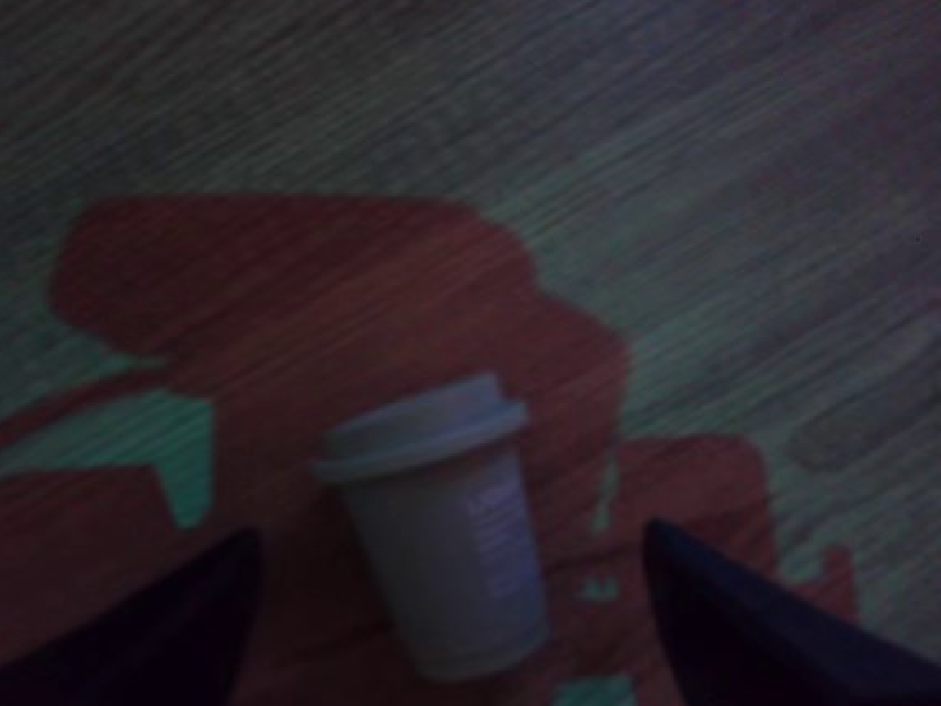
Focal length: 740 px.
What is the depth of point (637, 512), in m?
0.144
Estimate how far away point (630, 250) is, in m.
0.153
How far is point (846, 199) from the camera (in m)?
0.160
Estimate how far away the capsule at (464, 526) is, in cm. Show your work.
Physical span ~ 4.4 cm
Opposite edges: (401, 400), (528, 654)
Span in pixels = sqrt((528 - 401)**2 + (654 - 400)**2) = 284 px
Distance = focal length * physical span / span in pixels = 740 * 4.4 / 284 = 11.5 cm
